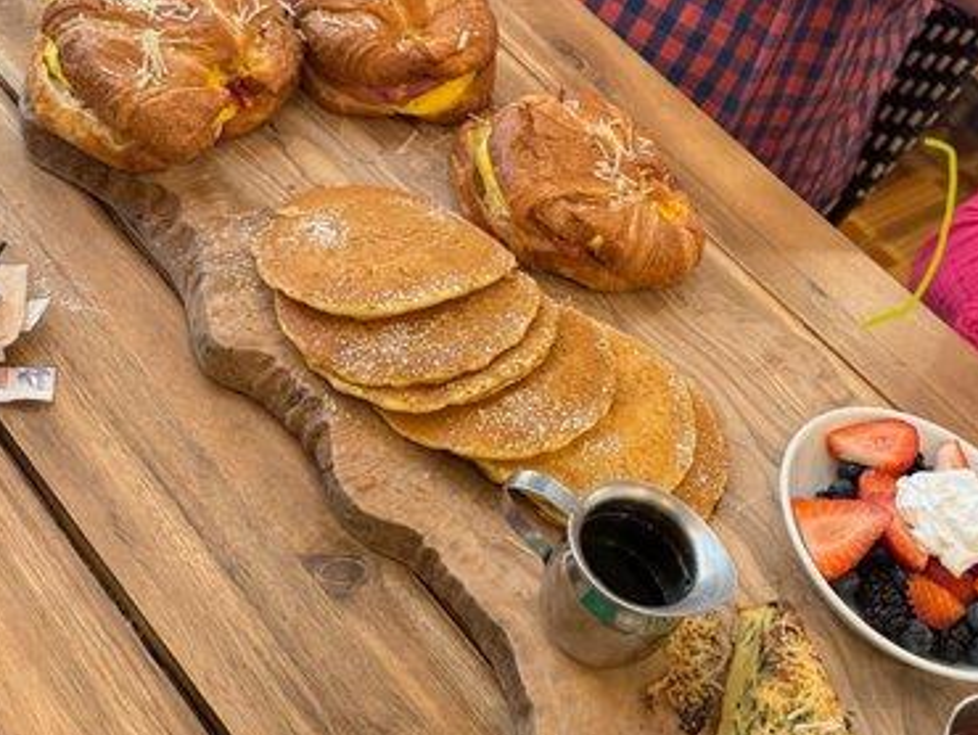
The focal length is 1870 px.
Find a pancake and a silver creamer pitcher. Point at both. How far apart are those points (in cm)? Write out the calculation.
Pancake: pixel (416, 337), depth ≈ 90.0 cm
Silver creamer pitcher: pixel (617, 567), depth ≈ 84.1 cm
Gap across the image ≈ 14.3 cm
Depth gap = 90.0 − 84.1 = 5.9 cm
Straight-line distance = √(gap across the image² + depth gap²) = √(14.3² + 5.9²) = 15.5 cm
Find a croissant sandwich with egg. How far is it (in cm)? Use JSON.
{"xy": [157, 62], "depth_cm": 93.7}
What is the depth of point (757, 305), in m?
1.039
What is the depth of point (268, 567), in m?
0.853
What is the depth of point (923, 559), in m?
0.906
